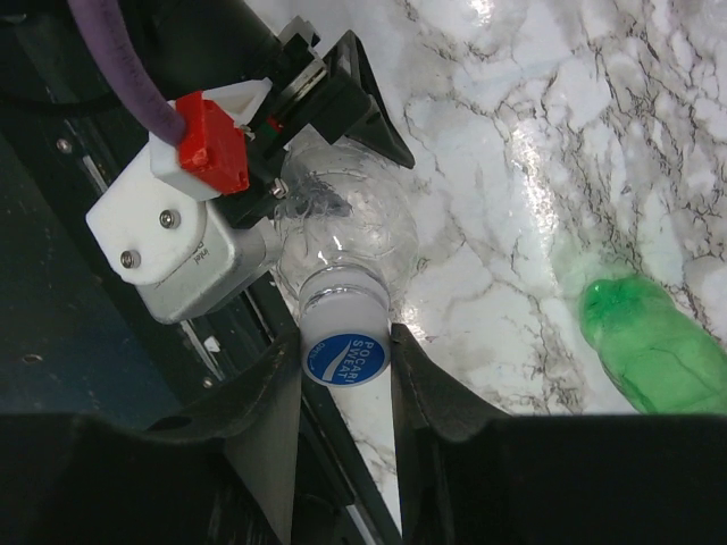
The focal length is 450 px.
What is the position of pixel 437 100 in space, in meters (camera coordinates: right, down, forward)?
(0.048, -0.118, 0.300)

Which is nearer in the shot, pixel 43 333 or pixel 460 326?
pixel 460 326

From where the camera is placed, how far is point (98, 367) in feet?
1.479

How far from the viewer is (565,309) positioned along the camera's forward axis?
349 millimetres

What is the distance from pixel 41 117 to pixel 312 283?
1.092 ft

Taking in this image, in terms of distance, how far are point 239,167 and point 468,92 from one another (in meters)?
0.232

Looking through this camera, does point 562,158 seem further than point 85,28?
Yes

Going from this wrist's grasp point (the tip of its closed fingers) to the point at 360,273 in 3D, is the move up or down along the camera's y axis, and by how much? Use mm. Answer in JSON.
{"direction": "up", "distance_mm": 20}

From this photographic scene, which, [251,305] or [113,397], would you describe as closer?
[251,305]

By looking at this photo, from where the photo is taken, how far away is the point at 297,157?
0.588ft

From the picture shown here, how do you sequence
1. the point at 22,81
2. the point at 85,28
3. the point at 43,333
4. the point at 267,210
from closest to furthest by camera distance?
the point at 85,28
the point at 267,210
the point at 22,81
the point at 43,333

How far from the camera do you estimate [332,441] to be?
45.4 cm

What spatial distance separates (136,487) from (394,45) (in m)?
0.304

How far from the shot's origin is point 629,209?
1.018ft

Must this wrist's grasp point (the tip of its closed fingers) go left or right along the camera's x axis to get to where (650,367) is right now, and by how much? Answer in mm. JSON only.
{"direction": "right", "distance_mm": 163}

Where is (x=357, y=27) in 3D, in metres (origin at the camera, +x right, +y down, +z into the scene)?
(-0.006, -0.161, 0.289)

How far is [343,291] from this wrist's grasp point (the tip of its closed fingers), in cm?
1.6

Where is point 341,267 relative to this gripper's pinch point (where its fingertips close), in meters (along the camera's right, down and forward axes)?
(-0.002, -0.022, 0.002)

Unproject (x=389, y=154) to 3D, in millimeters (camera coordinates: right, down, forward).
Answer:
(12, -64, 237)

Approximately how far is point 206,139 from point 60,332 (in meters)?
0.445

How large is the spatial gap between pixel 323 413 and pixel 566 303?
248 millimetres

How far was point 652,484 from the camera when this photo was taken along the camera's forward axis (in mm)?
31

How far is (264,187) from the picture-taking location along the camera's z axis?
11.9cm

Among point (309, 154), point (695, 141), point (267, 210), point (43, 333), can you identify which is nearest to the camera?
point (267, 210)

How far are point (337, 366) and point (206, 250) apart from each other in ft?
0.173

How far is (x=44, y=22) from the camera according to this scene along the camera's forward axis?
1.037 feet

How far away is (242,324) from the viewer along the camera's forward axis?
404mm
